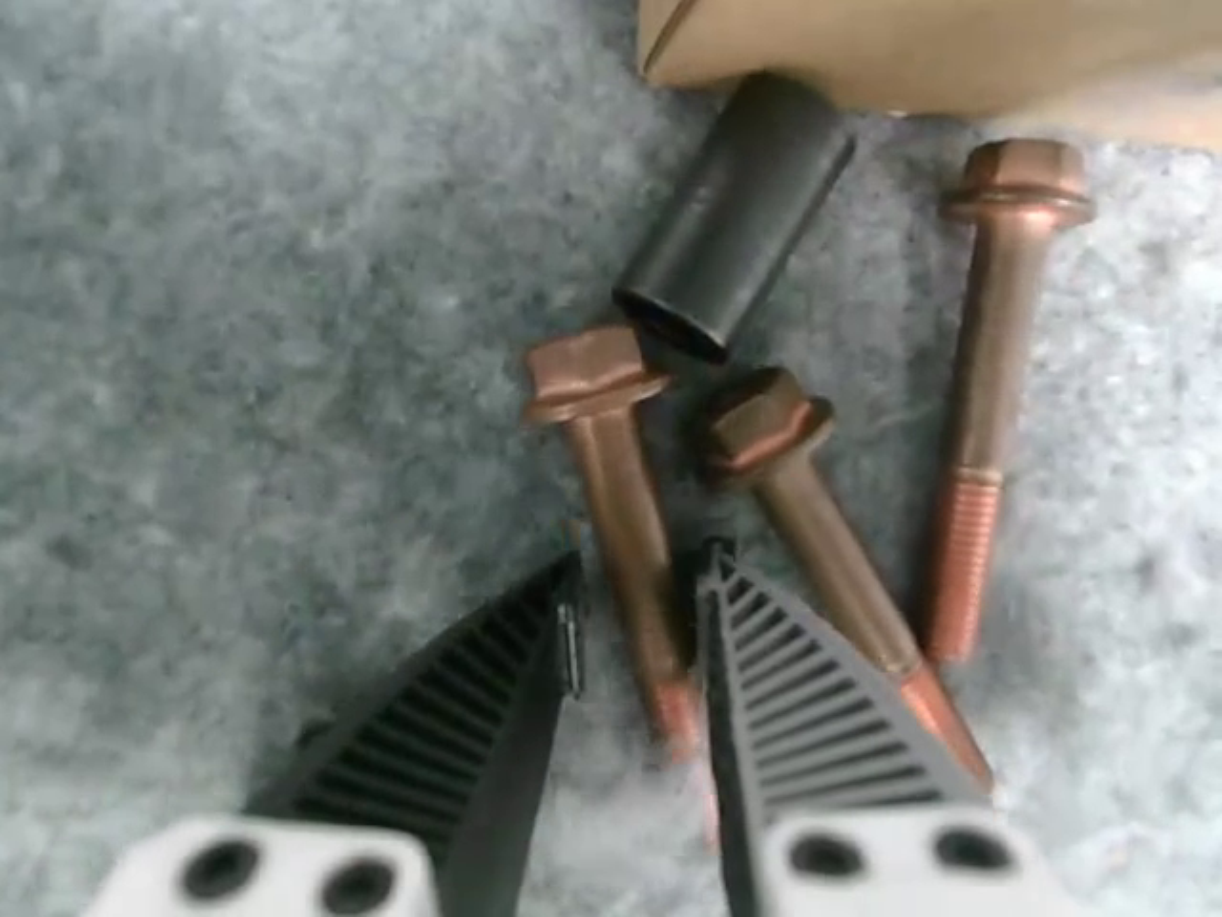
Please estimate how far the loose sleeve seen at (736, 213) lies from the grey mat seen at (230, 342).
Answer: 6.5 cm
Figure out the length of the loose sleeve seen at (736, 213).
Answer: 3.6 cm
How far does the copper bolt seen at (615, 476) lie from the point of view of this shot?
Answer: 11.0 cm
Depth to the loose sleeve seen at (736, 213), please.
Answer: 10.6 cm
Can you estimate how wide the loose sleeve seen at (736, 213) actually is?
Answer: 1.7 cm
